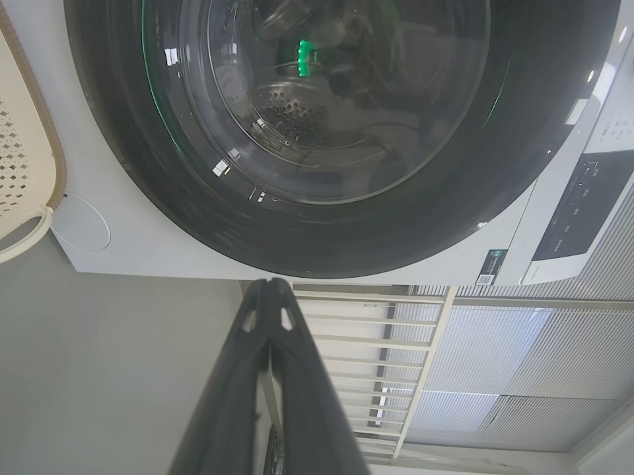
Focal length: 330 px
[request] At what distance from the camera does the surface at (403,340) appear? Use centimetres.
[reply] 171.9 cm
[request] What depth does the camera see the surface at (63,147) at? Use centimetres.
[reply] 36.0 cm
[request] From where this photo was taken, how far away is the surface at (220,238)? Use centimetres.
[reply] 38.4 cm
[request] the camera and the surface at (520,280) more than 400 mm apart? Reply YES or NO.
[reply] YES
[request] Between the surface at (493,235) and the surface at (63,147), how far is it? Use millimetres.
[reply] 548 mm
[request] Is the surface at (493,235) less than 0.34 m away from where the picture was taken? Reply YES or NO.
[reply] NO
